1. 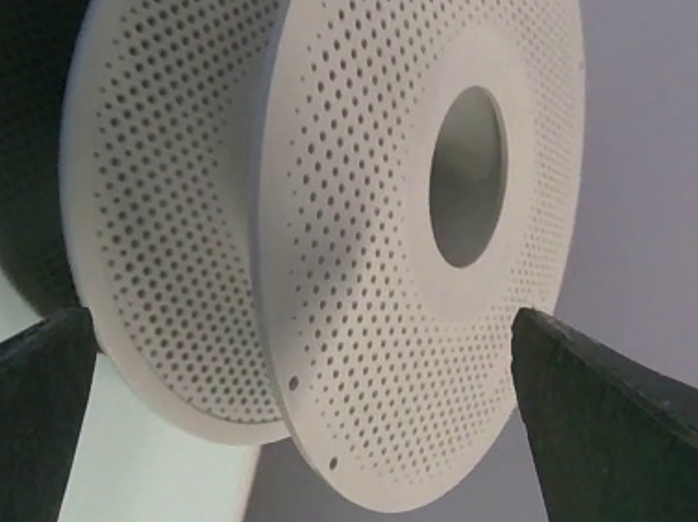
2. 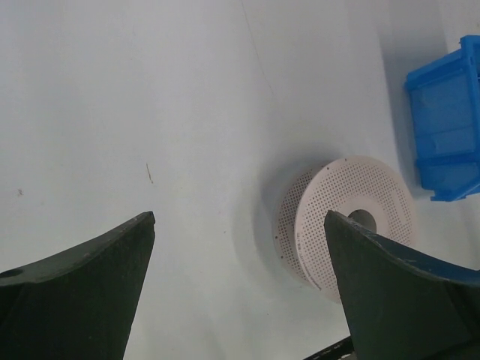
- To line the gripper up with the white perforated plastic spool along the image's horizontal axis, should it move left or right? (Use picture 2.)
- Right
